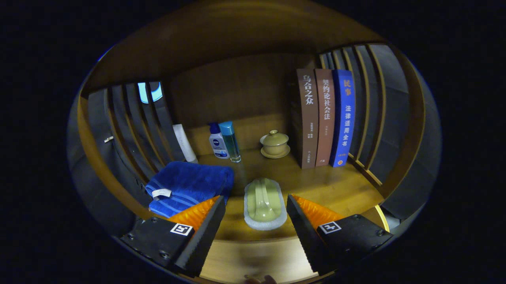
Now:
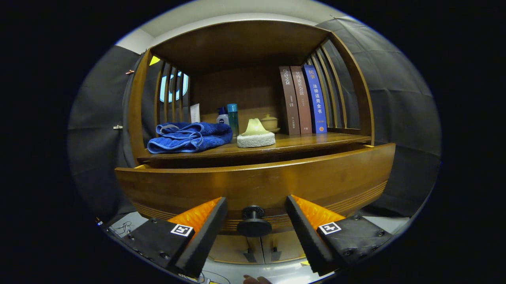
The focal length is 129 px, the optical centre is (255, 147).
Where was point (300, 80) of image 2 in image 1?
[328, 95]
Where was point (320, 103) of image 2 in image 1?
[349, 132]
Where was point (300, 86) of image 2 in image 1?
[327, 105]
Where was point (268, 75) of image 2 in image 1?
[272, 68]
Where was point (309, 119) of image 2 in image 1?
[329, 150]
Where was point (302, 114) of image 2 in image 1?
[321, 146]
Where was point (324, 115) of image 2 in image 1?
[348, 148]
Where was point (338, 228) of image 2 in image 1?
on the gripper
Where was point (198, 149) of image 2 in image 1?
hidden
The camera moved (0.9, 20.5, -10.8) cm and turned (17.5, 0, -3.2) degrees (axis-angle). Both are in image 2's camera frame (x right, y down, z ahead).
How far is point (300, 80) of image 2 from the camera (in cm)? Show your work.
Match in image 1: (328, 95)
Lens distortion: too large to triangulate
Depth by eye ≈ 34.8 cm
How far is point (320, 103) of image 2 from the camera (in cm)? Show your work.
Match in image 1: (349, 132)
Lens distortion: too large to triangulate
Depth by eye ≈ 34.2 cm
